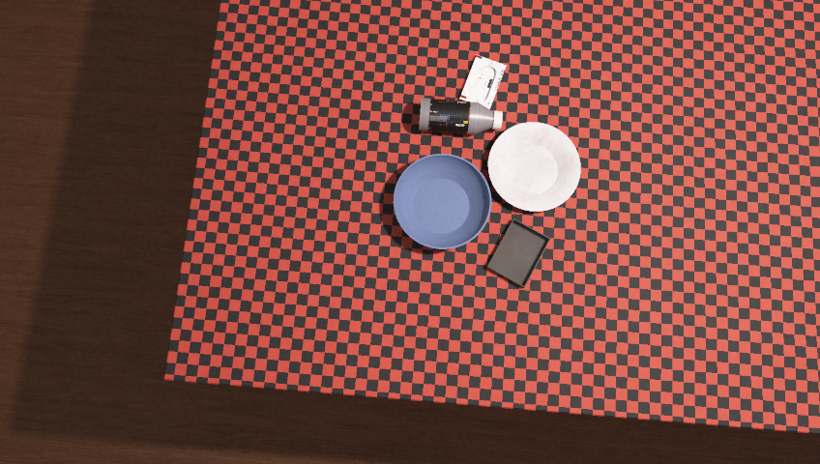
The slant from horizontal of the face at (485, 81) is 1°.
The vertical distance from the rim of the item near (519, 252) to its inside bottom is 0.012 meters.
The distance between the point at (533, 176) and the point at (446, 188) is 0.143 meters.
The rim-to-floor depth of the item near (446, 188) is 0.035 meters.
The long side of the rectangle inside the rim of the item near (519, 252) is 0.086 meters.
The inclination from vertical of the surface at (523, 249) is 90°.
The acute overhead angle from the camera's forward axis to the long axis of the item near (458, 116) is 88°.
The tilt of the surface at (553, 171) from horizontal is 3°.
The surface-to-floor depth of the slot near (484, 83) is 0.005 meters.
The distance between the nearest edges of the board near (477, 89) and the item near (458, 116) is 0.010 meters.
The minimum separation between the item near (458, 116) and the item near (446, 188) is 0.042 meters.
